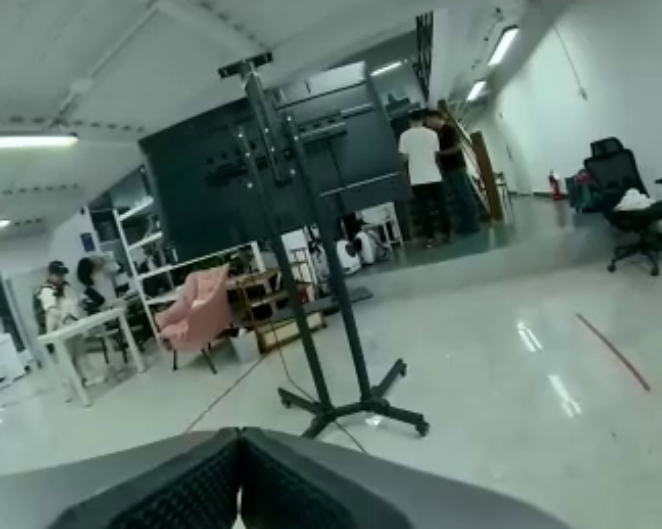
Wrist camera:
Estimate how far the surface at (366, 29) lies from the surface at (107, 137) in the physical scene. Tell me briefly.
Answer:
The distance separating the surface at (107, 137) and the surface at (366, 29) is roughly 3.10 m.
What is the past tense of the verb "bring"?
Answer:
The past tense of "bring" is "brought".
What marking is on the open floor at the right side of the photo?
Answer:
A straight red line
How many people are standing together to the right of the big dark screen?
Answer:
Two people
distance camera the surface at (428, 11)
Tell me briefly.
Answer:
Looking through the camera, the surface at (428, 11) is about 2.62 m away.
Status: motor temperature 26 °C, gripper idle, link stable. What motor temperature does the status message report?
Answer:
The status message reports a motor temperature of 26 °C.
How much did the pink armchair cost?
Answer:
The photo can't show what the armchair cost.
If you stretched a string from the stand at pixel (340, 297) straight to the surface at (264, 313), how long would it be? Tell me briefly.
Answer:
The stand at pixel (340, 297) and the surface at (264, 313) are 1.97 m apart.
